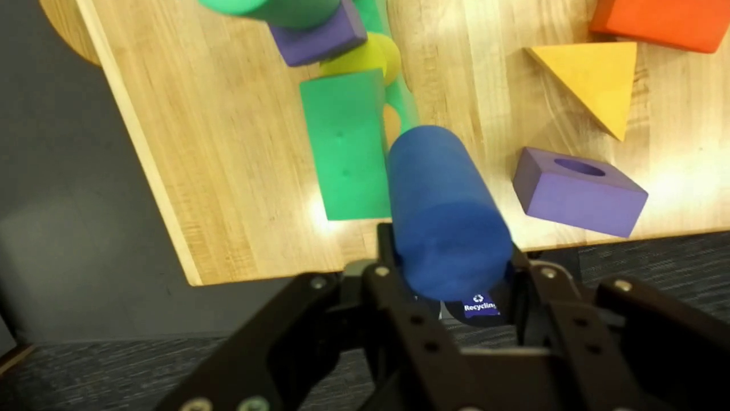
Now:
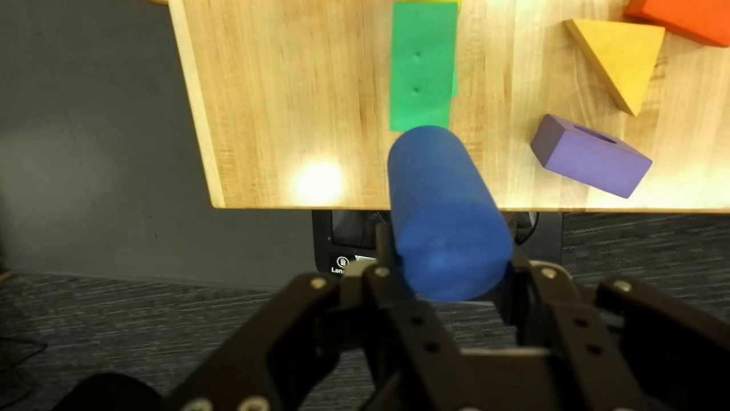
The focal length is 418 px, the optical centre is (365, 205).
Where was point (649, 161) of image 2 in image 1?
[644, 193]
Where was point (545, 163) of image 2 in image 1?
[527, 209]
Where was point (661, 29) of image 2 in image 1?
[632, 44]
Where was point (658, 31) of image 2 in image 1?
[629, 46]
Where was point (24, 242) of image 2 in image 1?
[44, 315]
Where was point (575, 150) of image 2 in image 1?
[558, 192]
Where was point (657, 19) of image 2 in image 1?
[625, 34]
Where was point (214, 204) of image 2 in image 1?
[191, 282]
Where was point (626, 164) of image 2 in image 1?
[619, 200]
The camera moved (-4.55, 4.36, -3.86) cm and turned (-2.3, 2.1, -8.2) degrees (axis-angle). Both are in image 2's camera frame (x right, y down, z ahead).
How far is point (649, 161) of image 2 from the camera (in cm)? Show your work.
In image 1: (644, 193)
Lens distortion: small
Corrected for the turn = (644, 193) rotated by (2.3, -2.1, 8.2) degrees = (623, 215)
Parallax in y = 215 - 161 = 54 px
Pixels from centre = 215 - 205 = 10 px
Depth = (focal length · move down - pixels from centre · move ahead) / parallax = (418 · 4.36 - 10 · (-3.86)) / 54 = (1822.48 - (-38.6)) / 54 = 1861.08 / 54 = 34.5 cm
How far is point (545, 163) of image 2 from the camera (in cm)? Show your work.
In image 1: (527, 209)
Lens distortion: small
Corrected for the turn = (527, 209) rotated by (2.3, -2.1, 8.2) degrees = (509, 214)
Parallax in y = 214 - 163 = 51 px
Pixels from centre = 214 - 205 = 9 px
Depth = (focal length · move down - pixels from centre · move ahead) / parallax = (418 · 4.36 - 9 · (-3.86)) / 51 = (1822.48 - (-34.74)) / 51 = 1857.22 / 51 = 36.4 cm
